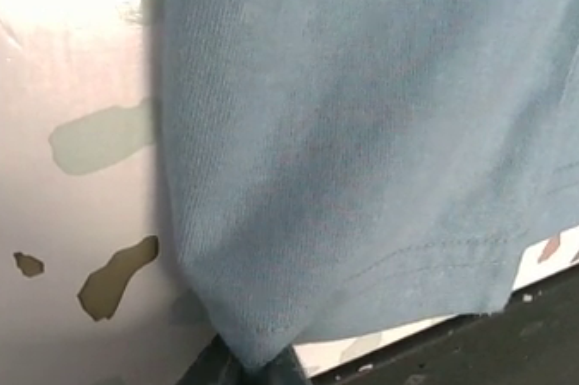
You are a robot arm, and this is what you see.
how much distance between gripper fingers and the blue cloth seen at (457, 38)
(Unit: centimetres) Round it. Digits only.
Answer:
8
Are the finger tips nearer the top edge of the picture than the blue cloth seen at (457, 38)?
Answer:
no
